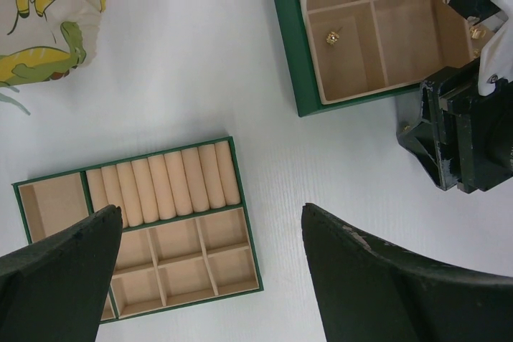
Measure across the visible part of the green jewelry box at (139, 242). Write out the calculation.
Real span: about 15.4 cm
Endpoints: (122, 159), (154, 312)
Apparent span = sqrt((154 - 122)^2 + (312 - 159)^2) = 156 px
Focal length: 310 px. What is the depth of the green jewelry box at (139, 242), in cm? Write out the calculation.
Depth = focal length * real span / apparent span = 310 * 15.4 / 156 = 30.6 cm
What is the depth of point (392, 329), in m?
0.073
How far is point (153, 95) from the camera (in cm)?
31.1
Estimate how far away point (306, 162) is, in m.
0.318
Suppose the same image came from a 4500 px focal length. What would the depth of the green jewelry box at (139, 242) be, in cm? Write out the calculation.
Depth = focal length * real span / apparent span = 4500 * 15.4 / 156 = 444.2 cm
